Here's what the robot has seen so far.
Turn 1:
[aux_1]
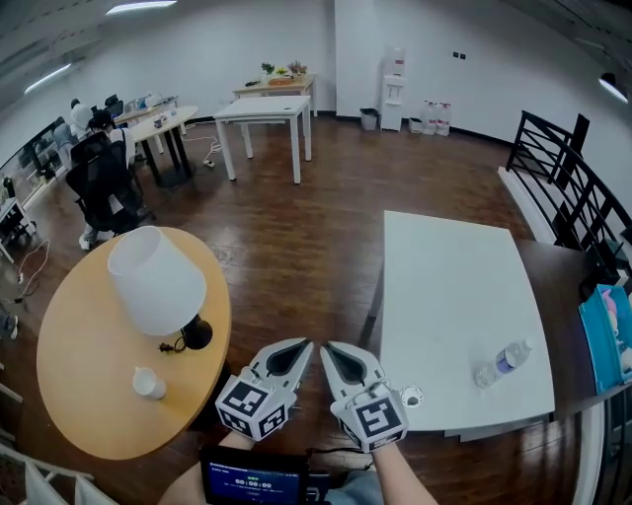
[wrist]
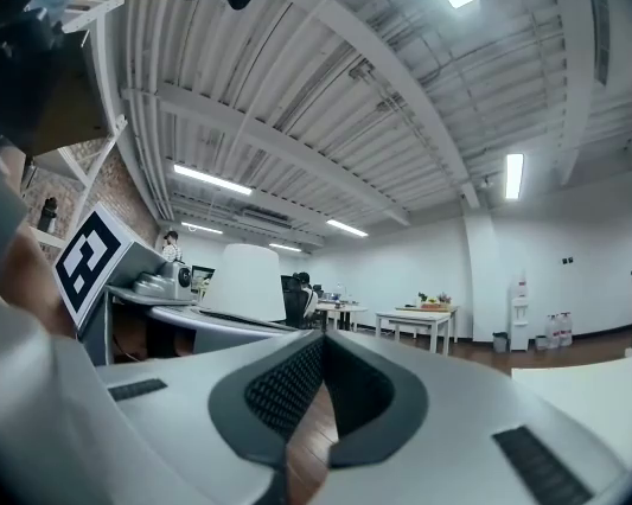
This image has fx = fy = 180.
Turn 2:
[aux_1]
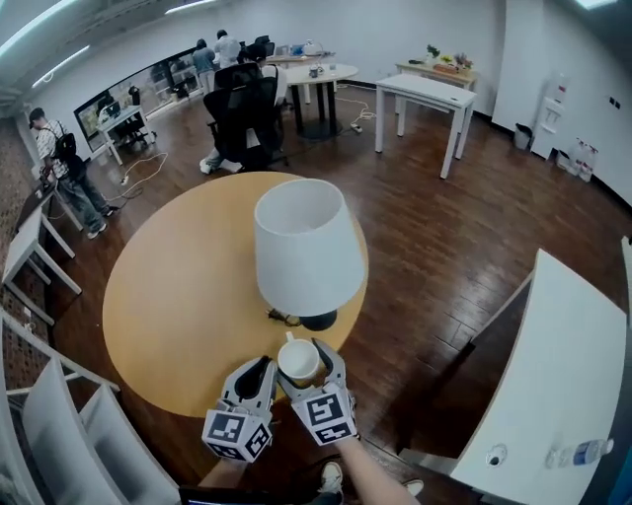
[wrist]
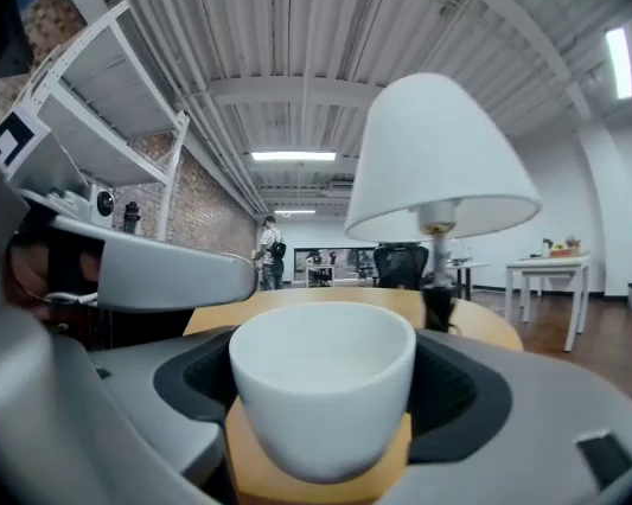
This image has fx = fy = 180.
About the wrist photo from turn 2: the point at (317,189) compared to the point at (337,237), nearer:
The point at (317,189)
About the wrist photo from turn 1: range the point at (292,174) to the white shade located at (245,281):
2.78 meters
